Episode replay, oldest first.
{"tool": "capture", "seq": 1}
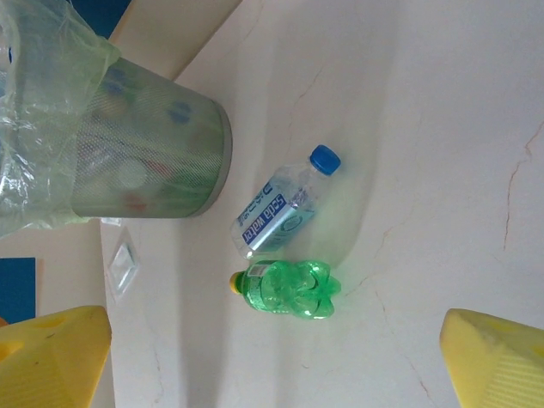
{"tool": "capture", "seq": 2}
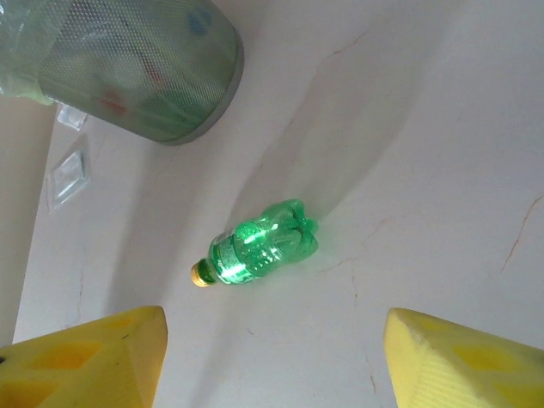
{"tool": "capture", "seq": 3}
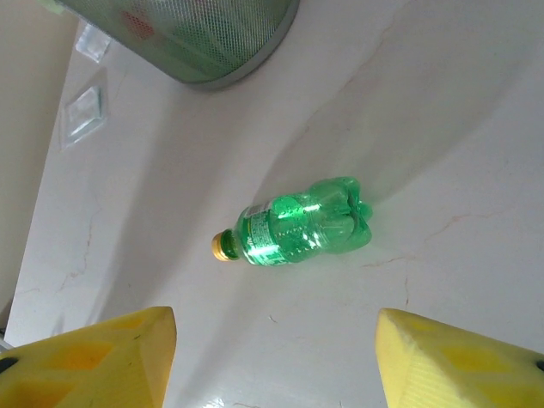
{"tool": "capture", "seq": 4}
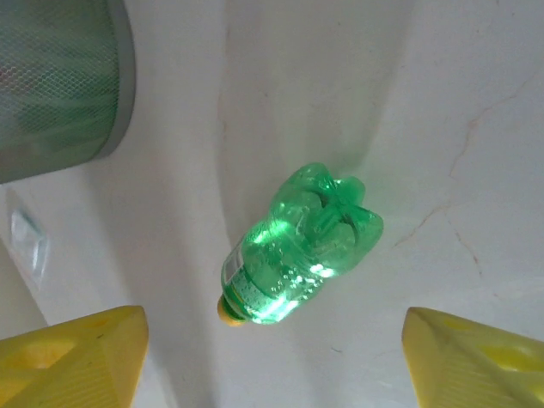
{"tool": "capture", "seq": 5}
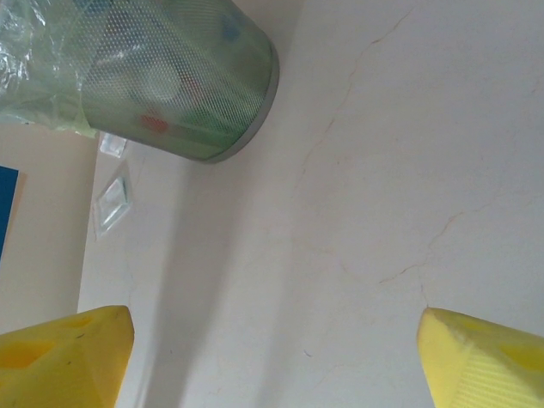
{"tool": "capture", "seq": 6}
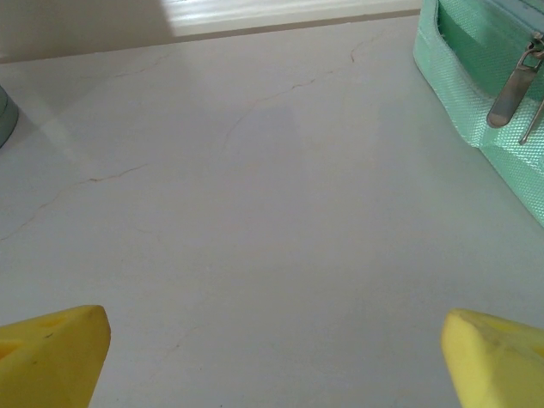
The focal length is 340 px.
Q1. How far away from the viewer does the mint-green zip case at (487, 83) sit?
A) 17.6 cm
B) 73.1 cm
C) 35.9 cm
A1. A) 17.6 cm

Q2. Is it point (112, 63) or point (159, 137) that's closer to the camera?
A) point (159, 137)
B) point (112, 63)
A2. A) point (159, 137)

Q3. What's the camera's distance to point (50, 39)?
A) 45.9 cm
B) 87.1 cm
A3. A) 45.9 cm

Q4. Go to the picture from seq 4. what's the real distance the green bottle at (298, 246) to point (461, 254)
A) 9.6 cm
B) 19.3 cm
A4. A) 9.6 cm

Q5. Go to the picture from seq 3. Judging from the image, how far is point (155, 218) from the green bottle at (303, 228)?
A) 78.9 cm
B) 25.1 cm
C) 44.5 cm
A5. B) 25.1 cm

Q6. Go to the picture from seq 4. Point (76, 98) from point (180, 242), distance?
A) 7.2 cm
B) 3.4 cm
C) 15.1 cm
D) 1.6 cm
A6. C) 15.1 cm

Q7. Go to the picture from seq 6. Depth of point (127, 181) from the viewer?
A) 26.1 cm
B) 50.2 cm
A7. A) 26.1 cm

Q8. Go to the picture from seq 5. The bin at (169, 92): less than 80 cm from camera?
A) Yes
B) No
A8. A) Yes

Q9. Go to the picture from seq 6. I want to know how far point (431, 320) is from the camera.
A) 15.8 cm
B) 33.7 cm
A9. A) 15.8 cm

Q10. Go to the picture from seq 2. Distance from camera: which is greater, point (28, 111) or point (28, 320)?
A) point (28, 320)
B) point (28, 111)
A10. B) point (28, 111)

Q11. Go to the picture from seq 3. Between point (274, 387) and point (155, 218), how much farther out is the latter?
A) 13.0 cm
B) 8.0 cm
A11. A) 13.0 cm

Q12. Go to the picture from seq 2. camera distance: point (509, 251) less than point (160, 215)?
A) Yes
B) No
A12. A) Yes

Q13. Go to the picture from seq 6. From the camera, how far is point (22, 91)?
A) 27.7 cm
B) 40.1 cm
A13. B) 40.1 cm

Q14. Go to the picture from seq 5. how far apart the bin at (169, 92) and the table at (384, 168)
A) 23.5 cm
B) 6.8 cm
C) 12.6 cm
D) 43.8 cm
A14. A) 23.5 cm

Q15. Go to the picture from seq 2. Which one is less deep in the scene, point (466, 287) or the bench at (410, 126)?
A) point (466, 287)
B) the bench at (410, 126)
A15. A) point (466, 287)

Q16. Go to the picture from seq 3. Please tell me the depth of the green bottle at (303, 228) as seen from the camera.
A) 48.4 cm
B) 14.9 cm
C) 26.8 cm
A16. C) 26.8 cm

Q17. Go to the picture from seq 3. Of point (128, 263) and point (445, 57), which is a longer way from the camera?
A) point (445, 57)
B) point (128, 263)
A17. B) point (128, 263)

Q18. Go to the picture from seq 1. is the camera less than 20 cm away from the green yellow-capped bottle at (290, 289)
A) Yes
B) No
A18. B) No

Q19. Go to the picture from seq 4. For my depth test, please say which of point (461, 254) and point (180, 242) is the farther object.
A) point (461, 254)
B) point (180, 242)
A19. B) point (180, 242)

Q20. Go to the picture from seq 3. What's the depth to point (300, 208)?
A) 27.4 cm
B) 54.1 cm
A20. A) 27.4 cm

